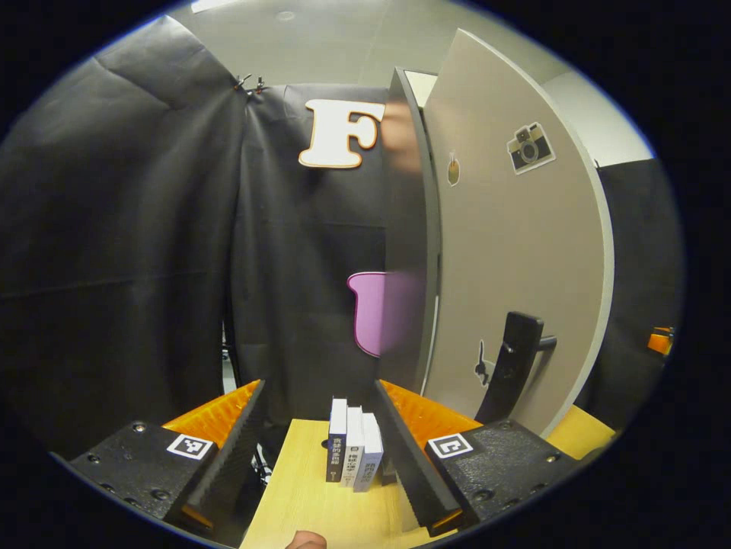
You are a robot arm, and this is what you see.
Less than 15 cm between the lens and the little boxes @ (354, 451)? No
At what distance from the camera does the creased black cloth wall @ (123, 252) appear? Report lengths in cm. 23 cm
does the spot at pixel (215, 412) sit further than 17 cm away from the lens No
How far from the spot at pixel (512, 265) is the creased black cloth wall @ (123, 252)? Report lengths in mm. 498 mm
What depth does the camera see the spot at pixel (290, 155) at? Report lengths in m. 0.60 m
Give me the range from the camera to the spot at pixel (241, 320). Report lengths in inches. 22 in
